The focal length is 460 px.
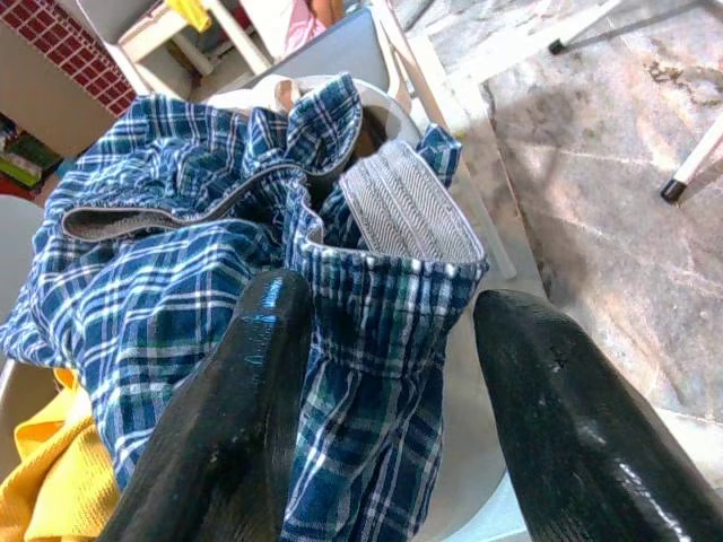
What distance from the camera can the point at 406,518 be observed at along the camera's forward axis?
11.9 centimetres

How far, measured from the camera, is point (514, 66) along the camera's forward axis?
1114 millimetres

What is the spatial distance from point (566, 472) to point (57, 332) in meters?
0.224

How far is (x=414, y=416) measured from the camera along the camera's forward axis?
0.382ft

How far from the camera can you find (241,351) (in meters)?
0.068

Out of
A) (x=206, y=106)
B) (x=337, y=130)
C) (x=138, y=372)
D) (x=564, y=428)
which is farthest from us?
(x=206, y=106)

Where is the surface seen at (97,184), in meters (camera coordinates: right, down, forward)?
(-0.156, -0.050, 0.267)

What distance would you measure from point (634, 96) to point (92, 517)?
105.7cm

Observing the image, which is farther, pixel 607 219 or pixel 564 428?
pixel 607 219

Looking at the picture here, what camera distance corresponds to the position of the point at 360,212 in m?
0.132

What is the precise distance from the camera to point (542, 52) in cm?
108.9

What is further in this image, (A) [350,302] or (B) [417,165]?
(B) [417,165]

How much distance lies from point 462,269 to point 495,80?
3.807 feet

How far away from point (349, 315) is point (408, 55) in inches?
27.04

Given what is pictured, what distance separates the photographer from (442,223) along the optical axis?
11.7 centimetres

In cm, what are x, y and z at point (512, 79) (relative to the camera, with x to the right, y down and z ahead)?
(35.3, -45.5, 109.0)

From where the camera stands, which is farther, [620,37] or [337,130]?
[620,37]

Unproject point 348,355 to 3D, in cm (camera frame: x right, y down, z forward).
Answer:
(-0.4, 1.9, 10.5)

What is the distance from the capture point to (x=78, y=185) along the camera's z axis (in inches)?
11.22

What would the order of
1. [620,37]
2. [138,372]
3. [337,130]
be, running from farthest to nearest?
[620,37]
[337,130]
[138,372]

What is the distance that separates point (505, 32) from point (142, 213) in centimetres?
125.1

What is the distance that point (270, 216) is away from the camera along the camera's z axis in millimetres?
199

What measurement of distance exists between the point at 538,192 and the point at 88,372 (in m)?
0.870
